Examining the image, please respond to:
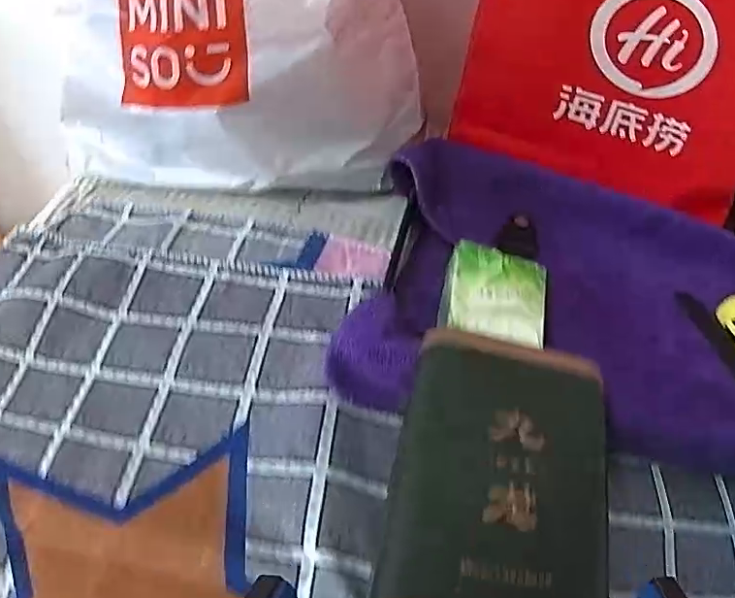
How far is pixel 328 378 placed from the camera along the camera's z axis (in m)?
0.283

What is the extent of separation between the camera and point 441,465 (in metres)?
0.196

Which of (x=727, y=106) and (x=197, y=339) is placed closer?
(x=197, y=339)

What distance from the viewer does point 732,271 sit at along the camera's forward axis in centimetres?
40.0

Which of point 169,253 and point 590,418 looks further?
point 169,253

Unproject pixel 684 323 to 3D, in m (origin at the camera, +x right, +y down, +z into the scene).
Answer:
(0.209, 0.010, 0.359)

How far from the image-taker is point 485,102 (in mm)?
400

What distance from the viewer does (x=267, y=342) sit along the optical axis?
30.6 cm

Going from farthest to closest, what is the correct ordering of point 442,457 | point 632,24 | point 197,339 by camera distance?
point 632,24 → point 197,339 → point 442,457

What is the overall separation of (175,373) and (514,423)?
0.557ft

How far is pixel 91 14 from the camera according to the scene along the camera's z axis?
0.313m

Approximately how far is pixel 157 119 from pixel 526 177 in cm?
25.0

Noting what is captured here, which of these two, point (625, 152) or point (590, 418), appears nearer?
point (590, 418)

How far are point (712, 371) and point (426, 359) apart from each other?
0.708 ft

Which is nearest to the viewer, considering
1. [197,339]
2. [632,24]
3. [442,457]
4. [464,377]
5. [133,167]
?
[442,457]

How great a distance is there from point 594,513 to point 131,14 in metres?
0.346

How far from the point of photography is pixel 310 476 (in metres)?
0.249

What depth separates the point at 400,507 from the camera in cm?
18.5

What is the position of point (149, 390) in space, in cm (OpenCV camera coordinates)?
(-10.8, 4.0, 27.9)

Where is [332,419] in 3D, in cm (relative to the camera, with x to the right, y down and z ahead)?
(-1.7, 5.5, 27.1)

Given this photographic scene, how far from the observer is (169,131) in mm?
352

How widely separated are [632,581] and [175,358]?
248 mm

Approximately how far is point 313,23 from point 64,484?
25.1 cm
